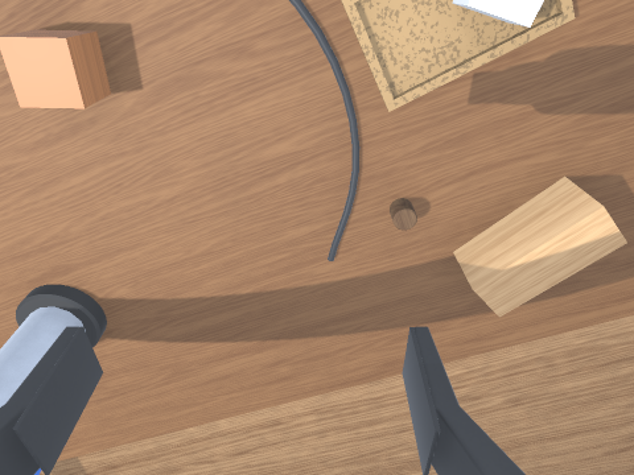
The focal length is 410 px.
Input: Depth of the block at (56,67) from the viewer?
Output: I'd estimate 11.4 inches.
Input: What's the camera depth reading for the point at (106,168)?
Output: Around 15.0 inches.
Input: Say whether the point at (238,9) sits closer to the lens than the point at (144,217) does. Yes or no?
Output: yes
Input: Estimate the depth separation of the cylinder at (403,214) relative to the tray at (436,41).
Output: 2.2 inches.
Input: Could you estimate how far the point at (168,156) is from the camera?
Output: Around 14.7 inches.
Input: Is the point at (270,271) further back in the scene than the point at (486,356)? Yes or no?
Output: no
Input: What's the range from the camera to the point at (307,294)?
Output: I'd say 18.1 inches.
